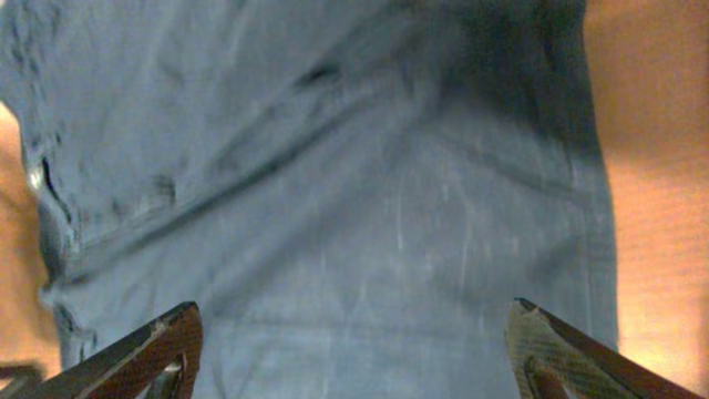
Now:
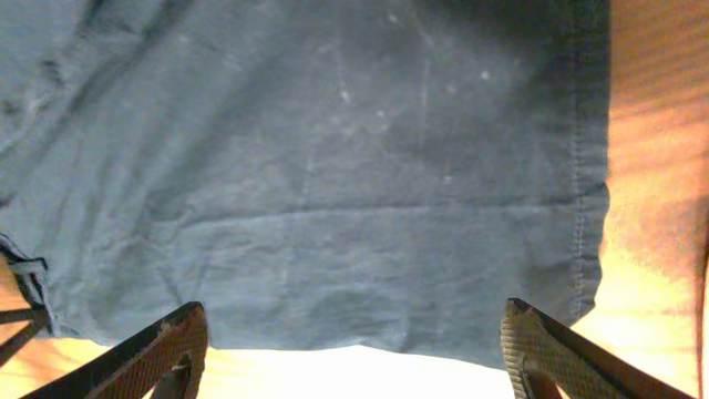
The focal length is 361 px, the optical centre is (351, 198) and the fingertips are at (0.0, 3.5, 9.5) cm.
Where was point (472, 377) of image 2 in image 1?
out of view
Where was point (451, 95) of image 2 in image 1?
[487, 254]
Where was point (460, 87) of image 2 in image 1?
[495, 248]
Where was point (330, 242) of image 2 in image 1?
[371, 358]
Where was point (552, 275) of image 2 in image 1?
out of view
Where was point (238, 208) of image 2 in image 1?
[294, 318]
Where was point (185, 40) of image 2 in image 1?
[281, 180]
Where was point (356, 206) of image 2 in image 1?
[398, 330]
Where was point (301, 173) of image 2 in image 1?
[354, 296]
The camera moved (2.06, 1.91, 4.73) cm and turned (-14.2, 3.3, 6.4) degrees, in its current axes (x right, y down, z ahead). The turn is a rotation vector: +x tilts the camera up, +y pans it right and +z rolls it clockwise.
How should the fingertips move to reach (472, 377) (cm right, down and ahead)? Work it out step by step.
Match in image 1: out of view, so can't triangulate
Estimated depth: about 21.0 cm
Right of the camera = (x - centre x) * depth / focal length = (472 - 351) * 21.0 / 361 = 7.0 cm
Down from the camera = (y - centre y) * depth / focal length = (377 - 198) * 21.0 / 361 = 10.4 cm
Offset = (right, down, depth) - fingertips = (7.0, 10.4, 21.0) - (0.0, 3.5, 9.5) = (7.0, 6.9, 11.5) cm
If I closed now, would that point be between the fingertips? no
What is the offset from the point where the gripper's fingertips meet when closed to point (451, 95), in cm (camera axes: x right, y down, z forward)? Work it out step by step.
Match in image 1: (487, 254)
Lens distortion: small
Without the rotation = (487, 254) rotated by (14.2, -3.3, -6.4) degrees = (464, 150)
Parallax in y = 150 - 95 = 55 px
Pixels from centre = 150 - 198 = -48 px
Depth = (focal length * move down - pixels from centre * move ahead) / parallax = (361 * 1.91 - (-48) * 4.73) / 55 = (689.51 - (-227.04)) / 55 = 916.55 / 55 = 16.7 cm
Right of the camera = (x - centre x) * depth / focal length = (451 - 351) * 16.7 / 361 = 4.6 cm
Down from the camera = (y - centre y) * depth / focal length = (95 - 198) * 16.7 / 361 = -4.8 cm
Offset = (right, down, depth) - fingertips = (4.6, -4.8, 16.7) - (0.0, 3.5, 9.5) = (4.6, -8.3, 7.2) cm
If I closed now, would that point be between the fingertips? no
